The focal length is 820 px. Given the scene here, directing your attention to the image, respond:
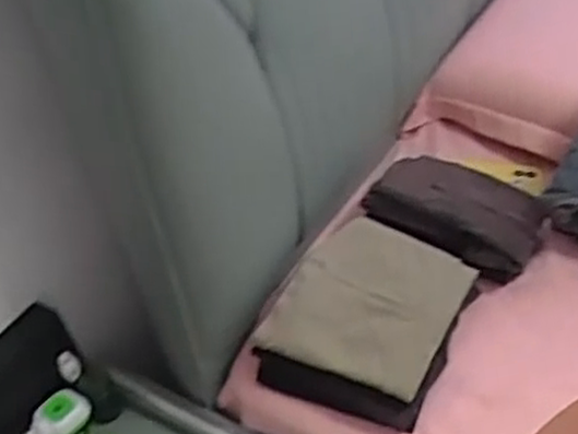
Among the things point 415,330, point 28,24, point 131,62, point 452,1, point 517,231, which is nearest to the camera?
point 28,24

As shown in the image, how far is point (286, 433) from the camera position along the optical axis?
0.996 meters

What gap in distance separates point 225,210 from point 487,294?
0.363 m

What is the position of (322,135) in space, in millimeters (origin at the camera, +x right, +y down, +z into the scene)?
(64, -144, 1495)

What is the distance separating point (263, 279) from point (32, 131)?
0.426 meters

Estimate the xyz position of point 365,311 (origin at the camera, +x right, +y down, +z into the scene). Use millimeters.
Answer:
(92, 114, 970)

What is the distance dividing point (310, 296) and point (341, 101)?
573mm

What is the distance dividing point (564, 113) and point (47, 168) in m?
0.903

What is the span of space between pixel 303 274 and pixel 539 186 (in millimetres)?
420

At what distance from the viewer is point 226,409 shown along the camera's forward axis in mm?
1043

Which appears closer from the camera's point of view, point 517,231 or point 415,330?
point 415,330

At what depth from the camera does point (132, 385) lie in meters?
1.083

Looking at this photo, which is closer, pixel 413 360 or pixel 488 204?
pixel 413 360

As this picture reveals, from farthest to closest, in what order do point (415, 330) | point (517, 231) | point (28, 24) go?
point (517, 231), point (415, 330), point (28, 24)

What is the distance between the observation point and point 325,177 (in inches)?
55.26

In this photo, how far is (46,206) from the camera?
951mm

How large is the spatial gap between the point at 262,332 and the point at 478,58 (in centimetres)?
62.8

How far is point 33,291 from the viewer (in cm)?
102.0

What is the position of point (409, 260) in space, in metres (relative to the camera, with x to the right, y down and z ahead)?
(0.153, 0.056, 1.024)

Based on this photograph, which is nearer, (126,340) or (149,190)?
(149,190)

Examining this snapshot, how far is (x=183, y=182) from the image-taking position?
103.1 cm

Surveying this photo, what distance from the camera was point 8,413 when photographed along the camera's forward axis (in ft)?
3.362

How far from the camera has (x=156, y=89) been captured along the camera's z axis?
0.903 m
